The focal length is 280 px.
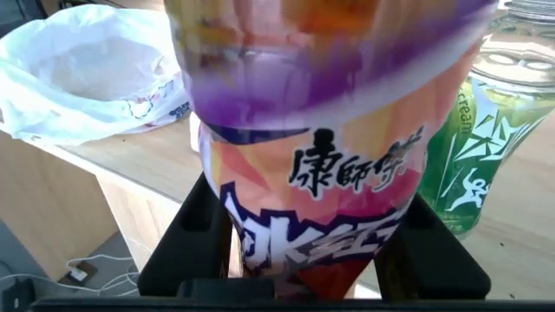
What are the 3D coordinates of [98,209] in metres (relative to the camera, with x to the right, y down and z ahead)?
(-0.791, 0.234, 1.255)

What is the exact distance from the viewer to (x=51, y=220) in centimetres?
109.9

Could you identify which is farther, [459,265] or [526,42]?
[526,42]

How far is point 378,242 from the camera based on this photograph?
0.262ft

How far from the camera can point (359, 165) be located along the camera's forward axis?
0.206 feet

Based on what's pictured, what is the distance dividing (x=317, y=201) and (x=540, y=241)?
1.088ft

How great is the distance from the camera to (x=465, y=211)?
0.232 m

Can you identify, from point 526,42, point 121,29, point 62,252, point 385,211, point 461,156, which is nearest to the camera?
point 385,211

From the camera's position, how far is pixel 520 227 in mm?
286

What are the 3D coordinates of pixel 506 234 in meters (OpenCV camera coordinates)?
(0.231, 0.078, 0.279)

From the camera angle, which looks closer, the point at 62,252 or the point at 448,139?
the point at 448,139

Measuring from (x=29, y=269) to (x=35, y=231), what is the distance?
0.926 feet

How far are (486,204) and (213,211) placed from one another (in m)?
0.341

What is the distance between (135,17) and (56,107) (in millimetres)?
236

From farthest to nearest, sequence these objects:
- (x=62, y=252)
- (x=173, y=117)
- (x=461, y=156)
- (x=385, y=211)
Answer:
(x=62, y=252) > (x=173, y=117) > (x=461, y=156) > (x=385, y=211)

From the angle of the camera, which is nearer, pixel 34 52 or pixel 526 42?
pixel 526 42

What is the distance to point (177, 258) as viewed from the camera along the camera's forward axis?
2.78 inches

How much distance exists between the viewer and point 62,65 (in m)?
0.474

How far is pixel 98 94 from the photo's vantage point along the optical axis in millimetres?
492

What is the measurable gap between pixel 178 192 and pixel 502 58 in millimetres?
308

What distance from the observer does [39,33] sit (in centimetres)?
42.3

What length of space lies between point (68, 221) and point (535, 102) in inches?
57.03

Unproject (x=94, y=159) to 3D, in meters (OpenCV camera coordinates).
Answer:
(-0.232, 0.004, 0.361)
